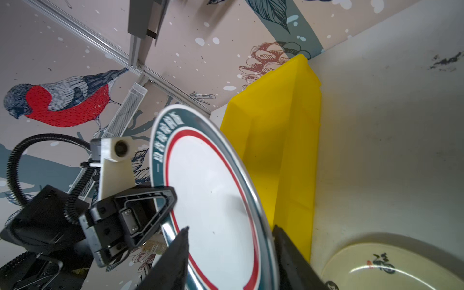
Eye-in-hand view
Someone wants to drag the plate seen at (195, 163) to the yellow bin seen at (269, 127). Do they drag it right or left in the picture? right
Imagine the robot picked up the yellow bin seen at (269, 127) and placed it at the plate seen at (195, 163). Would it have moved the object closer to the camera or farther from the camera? closer
